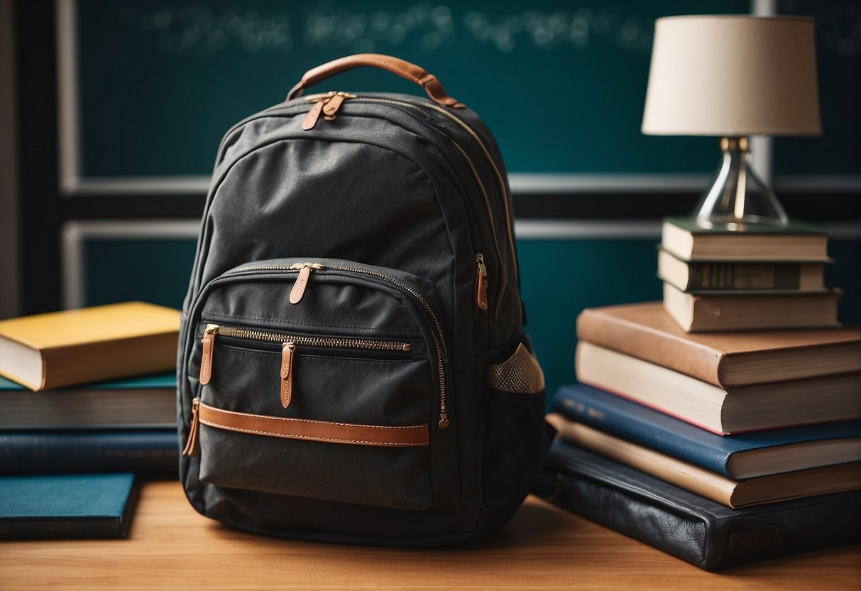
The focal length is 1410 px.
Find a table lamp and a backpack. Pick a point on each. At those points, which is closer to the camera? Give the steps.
Table lamp: at (734, 101), depth ~ 148.5 cm
Backpack: at (360, 323), depth ~ 128.9 cm
Depths: 128.9 < 148.5
Closer: backpack
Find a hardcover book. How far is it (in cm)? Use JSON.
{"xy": [750, 310], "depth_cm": 142.6}
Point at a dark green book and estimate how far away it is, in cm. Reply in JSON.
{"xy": [744, 241], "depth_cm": 143.7}
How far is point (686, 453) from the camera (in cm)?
133.2
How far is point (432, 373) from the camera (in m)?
1.283
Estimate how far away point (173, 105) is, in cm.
180.6
